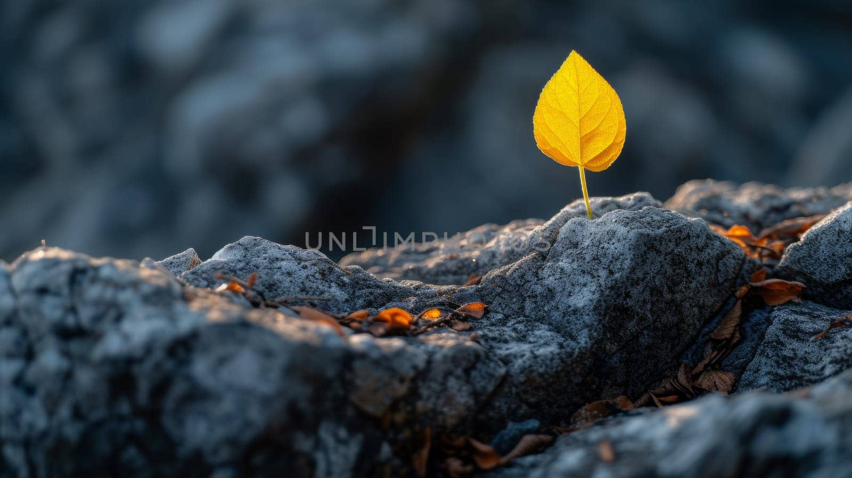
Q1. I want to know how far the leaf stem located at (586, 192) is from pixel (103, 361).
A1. 24.8 cm.

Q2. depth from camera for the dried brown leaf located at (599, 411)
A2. 31.6 cm.

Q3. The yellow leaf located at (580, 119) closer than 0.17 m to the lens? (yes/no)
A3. No.

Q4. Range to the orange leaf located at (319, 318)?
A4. 30.4 cm.

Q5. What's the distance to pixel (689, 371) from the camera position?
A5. 35.1 cm.

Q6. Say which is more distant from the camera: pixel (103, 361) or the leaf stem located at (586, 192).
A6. The leaf stem located at (586, 192).

